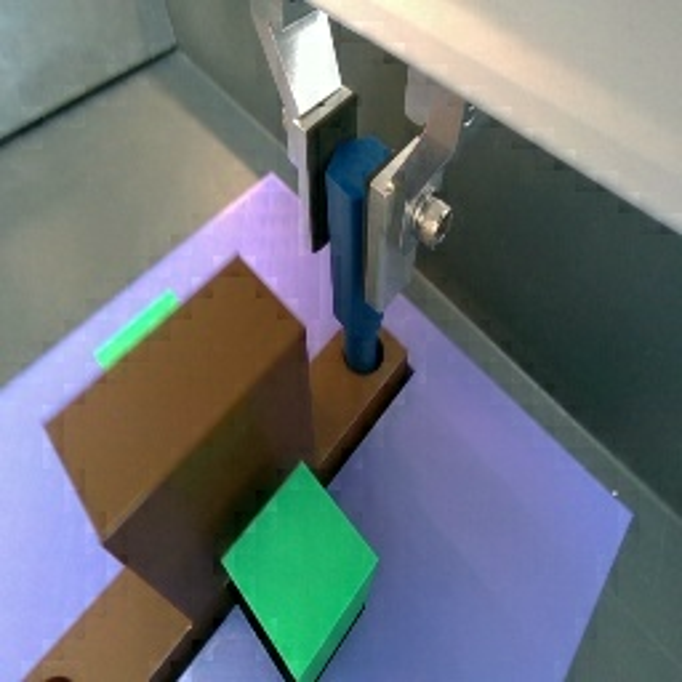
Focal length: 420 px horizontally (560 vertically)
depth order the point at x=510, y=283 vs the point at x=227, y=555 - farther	The point at x=510, y=283
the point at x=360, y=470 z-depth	18 centimeters
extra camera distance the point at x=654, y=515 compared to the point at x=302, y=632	12 centimeters
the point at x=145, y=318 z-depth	14 centimeters
